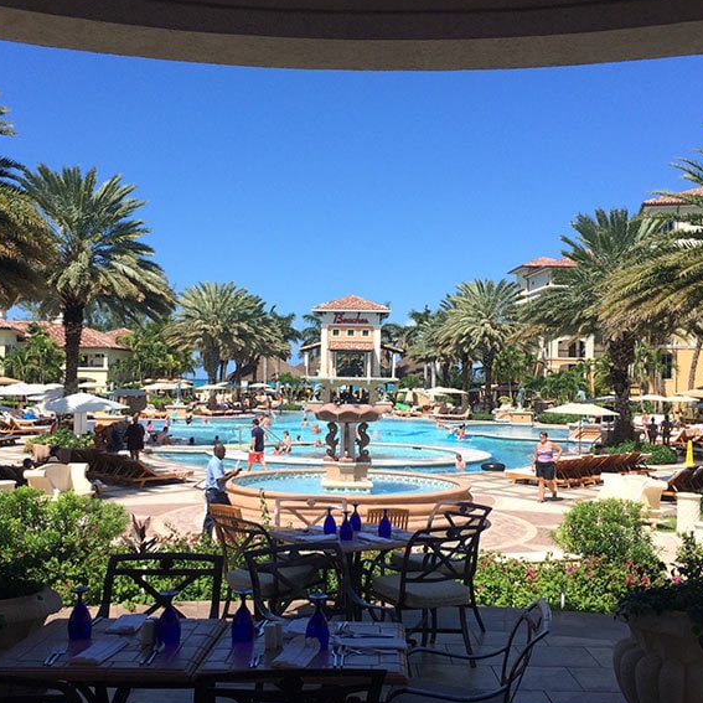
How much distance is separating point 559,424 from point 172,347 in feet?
120

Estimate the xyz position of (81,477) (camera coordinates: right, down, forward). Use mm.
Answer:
(-5844, 2736, 15903)

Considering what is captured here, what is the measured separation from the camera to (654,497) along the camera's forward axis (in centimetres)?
1440

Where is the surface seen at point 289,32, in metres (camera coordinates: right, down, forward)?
(-0.36, -1.84, 4.25)

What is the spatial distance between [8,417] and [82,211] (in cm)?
1313

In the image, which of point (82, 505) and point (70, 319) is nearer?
point (82, 505)

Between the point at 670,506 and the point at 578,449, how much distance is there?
12294 mm

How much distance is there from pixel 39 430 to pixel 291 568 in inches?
1125

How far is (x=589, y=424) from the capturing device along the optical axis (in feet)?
132

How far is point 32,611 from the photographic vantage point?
4.64 meters

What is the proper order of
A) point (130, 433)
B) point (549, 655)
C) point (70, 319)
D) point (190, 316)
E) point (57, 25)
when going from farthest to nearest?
point (190, 316) > point (70, 319) > point (130, 433) > point (549, 655) > point (57, 25)

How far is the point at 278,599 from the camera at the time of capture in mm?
6302

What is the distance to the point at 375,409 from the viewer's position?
65.1 ft

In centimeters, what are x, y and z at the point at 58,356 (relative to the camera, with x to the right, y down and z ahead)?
(-2122, 37, 5339)

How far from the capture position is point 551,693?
16.7ft

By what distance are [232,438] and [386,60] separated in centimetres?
3293

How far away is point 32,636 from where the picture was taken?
4382 millimetres

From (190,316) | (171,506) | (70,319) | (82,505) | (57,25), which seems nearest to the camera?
(57,25)

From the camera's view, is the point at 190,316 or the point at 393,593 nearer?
the point at 393,593

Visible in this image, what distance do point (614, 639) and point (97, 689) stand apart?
14.7 ft

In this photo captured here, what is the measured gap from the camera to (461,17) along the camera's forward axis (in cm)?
423

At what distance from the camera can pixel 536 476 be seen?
19176mm
